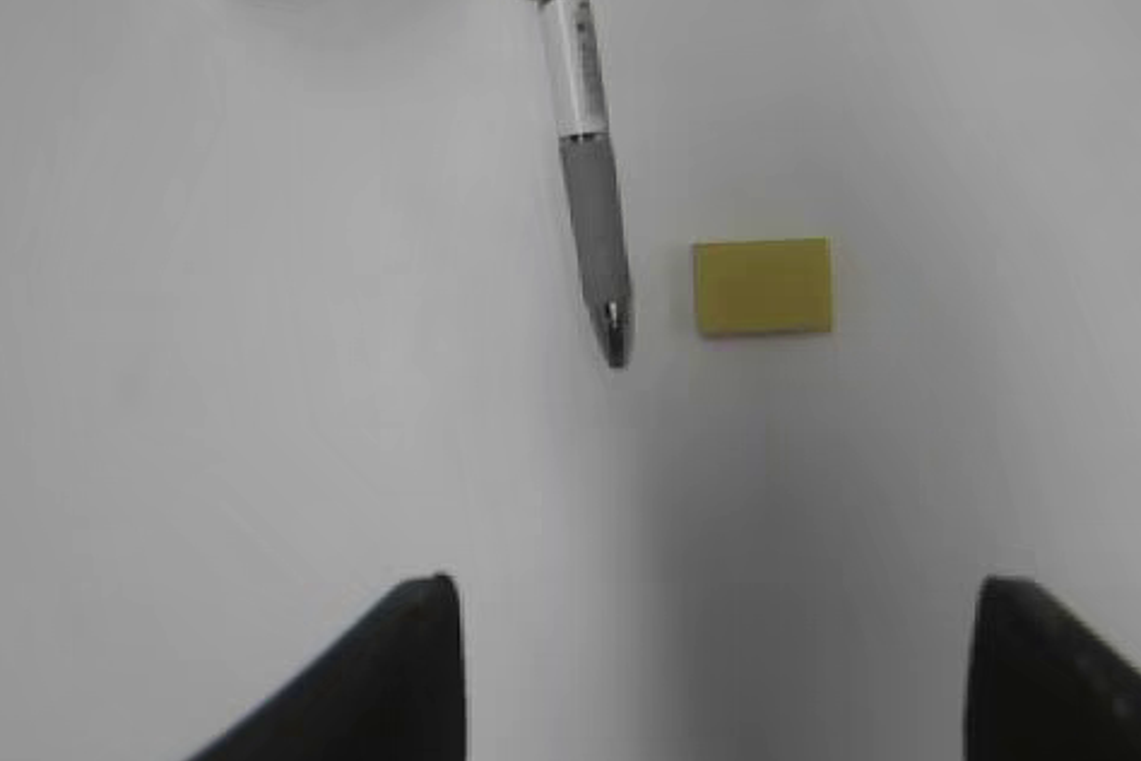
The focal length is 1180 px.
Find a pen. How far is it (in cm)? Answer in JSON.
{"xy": [574, 80], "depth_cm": 27.1}
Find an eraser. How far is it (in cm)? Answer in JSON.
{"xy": [761, 285], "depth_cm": 27.4}
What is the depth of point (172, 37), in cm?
27.5
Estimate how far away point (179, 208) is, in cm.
27.7
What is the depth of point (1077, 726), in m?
0.090
